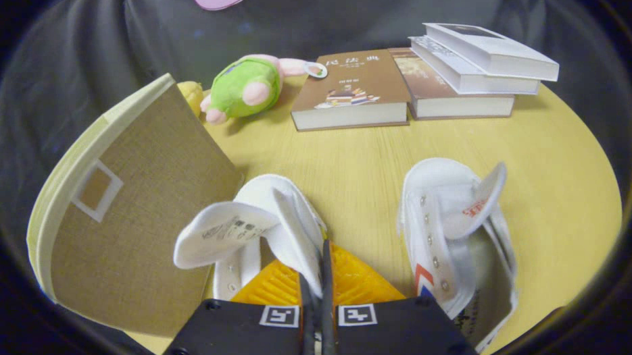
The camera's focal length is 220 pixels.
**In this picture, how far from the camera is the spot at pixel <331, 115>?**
about 29.1 centimeters

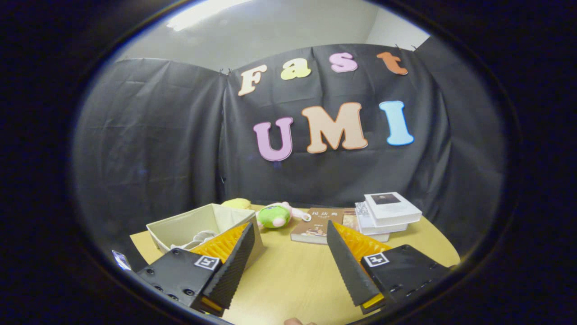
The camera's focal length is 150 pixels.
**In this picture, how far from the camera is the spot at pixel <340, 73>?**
about 77.2 centimeters

